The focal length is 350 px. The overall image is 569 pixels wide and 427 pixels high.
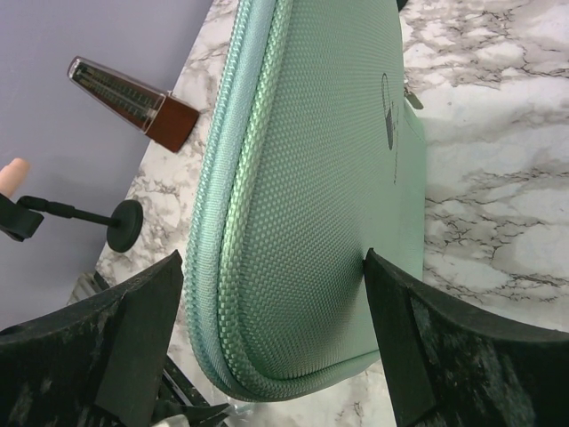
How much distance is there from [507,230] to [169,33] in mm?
738

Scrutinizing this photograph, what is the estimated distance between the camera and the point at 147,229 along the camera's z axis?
66.0 cm

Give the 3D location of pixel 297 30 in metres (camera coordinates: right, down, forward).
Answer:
(0.003, -0.060, 0.112)

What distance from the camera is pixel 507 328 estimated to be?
0.070 meters

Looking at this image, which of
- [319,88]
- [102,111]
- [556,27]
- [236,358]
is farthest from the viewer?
[102,111]

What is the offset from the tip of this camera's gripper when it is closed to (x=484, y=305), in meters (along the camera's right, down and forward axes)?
(0.181, 0.060, 0.156)

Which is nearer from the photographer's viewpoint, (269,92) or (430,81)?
(269,92)

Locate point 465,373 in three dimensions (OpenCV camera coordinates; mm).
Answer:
(34, 30, 65)

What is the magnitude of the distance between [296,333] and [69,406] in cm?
6.7

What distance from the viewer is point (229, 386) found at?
0.333 feet

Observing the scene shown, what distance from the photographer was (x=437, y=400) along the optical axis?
0.078 metres

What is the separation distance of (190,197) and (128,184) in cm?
24.9

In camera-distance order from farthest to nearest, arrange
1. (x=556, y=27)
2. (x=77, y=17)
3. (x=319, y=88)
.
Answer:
(x=77, y=17) > (x=556, y=27) > (x=319, y=88)

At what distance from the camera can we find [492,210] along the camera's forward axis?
0.322 meters

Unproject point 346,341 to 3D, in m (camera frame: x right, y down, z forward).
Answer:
(0.025, 0.054, 0.149)

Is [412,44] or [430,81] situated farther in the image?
[412,44]

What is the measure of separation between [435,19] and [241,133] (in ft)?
1.386

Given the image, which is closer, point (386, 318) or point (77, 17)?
point (386, 318)

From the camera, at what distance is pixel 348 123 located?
0.141 m

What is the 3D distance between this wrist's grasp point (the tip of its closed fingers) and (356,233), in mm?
38

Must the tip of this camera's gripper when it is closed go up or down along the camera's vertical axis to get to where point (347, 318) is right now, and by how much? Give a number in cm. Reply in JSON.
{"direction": "down", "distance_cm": 2.4}

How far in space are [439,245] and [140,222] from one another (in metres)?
0.549

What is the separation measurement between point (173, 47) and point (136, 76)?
108mm

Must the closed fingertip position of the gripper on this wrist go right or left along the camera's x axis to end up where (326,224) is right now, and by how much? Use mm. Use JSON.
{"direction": "right", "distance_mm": 21}

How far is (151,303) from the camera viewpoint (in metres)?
0.114

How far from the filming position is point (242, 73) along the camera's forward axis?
0.101m

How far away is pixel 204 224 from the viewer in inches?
3.87
